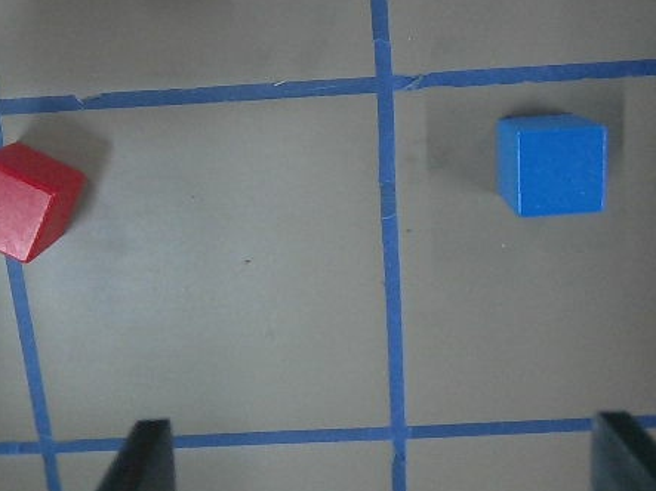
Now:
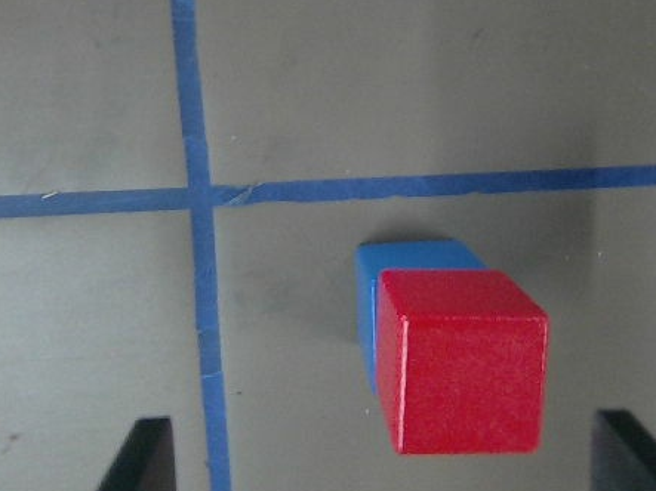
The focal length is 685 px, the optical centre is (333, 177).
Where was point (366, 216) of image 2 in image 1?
[505, 97]
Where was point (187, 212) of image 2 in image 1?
[374, 95]
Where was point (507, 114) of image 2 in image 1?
[613, 18]
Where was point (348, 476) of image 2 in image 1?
[488, 295]
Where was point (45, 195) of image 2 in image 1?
[276, 84]
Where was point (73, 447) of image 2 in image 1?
[290, 269]
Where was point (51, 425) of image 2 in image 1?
[275, 252]
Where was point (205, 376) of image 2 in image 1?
[384, 217]
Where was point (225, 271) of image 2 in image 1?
[401, 138]
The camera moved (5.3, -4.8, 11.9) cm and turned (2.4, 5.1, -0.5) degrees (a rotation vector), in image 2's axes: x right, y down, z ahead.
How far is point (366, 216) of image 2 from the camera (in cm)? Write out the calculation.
In image 1: (505, 97)
Lens distortion: small
Corrected for the turn = (505, 97) rotated by (-2.4, -5.1, 0.5) degrees = (441, 128)
Disparity in y = 128 - 216 = -88 px
Pixels from centre = 128 - 177 = -49 px
Depth = (focal length · move down - pixels from centre · move ahead) / disparity = (685 · (-4.8) - (-49) · 11.9) / (-88) = (-3288 - (-583.1)) / (-88) = -2704.9 / (-88) = 30.7 cm
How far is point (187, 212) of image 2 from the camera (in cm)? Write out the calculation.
In image 1: (374, 95)
Lens distortion: small
Corrected for the turn = (374, 95) rotated by (-2.4, -5.1, 0.5) degrees = (314, 124)
Disparity in x = 314 - 187 = 127 px
Pixels from centre = 314 - 333 = -19 px
Depth = (focal length · move right - pixels from centre · move ahead) / disparity = (685 · 5.3 - (-19) · 11.9) / 127 = (3630.5 - (-226.1)) / 127 = 3856.6 / 127 = 30.4 cm
